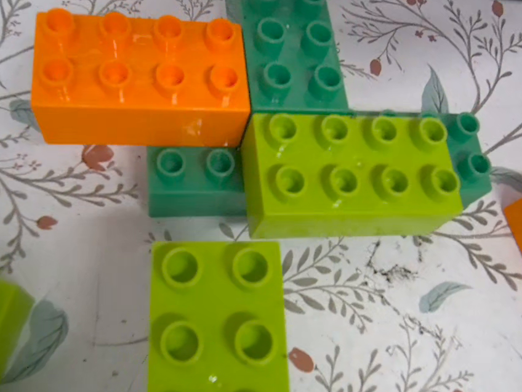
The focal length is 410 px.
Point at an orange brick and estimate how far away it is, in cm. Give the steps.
Location: (133, 82)
Edges: (33, 75), (246, 80)
Apparent size = √((246 - 33)² + (80 - 75)²) = 213 px
True size ≈ 6.4 cm
Distance from the camera = focal length · true size / apparent size = 410 · 6.4 / 213 = 12.3 cm
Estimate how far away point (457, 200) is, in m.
0.132
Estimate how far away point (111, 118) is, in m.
0.130
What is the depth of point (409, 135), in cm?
13.7
